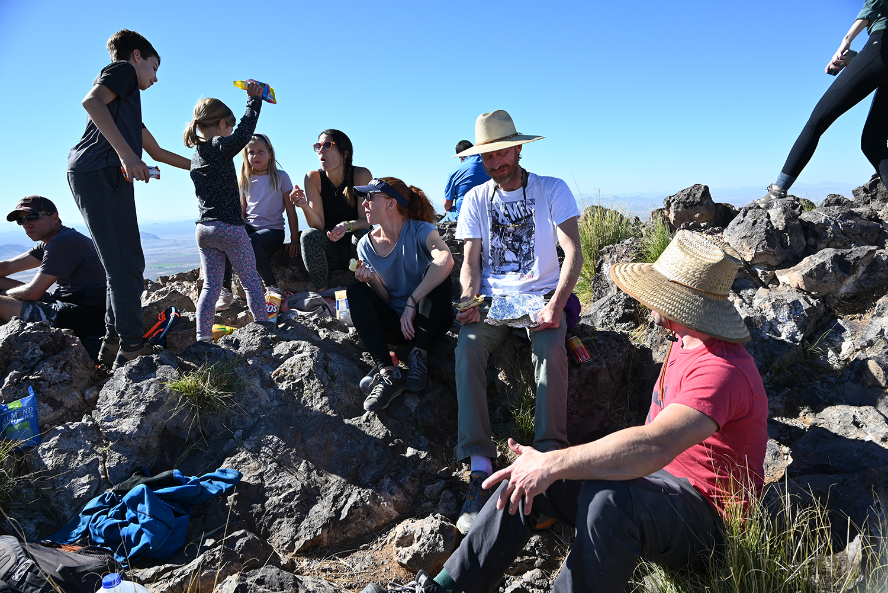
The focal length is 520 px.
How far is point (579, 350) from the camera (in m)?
3.729
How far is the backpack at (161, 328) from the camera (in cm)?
448.0
